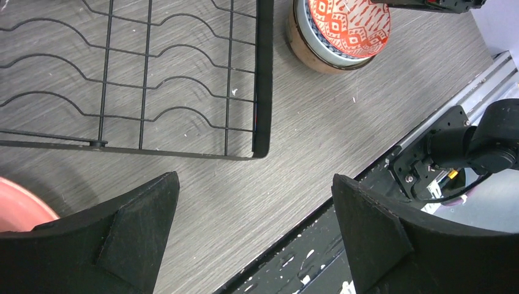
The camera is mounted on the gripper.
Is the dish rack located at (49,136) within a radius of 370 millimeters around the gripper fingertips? Yes.
